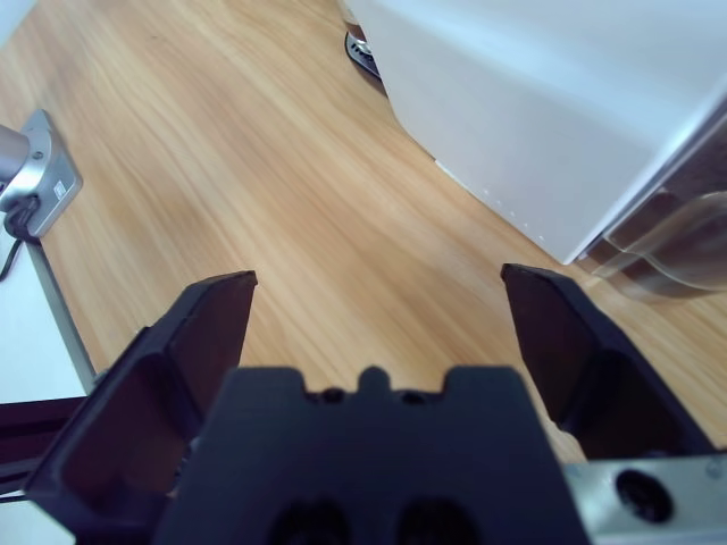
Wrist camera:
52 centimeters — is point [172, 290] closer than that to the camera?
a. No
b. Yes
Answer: b
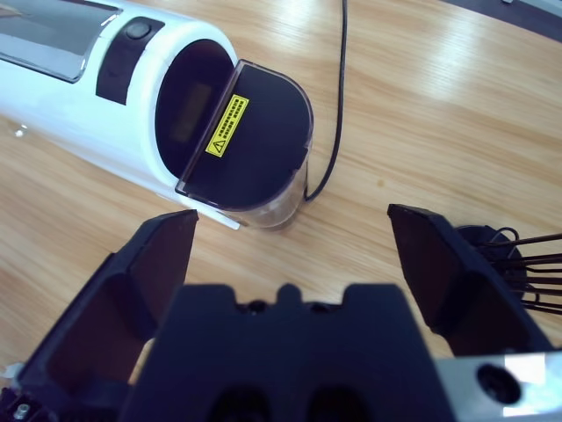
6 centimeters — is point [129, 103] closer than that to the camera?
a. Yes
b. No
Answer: b
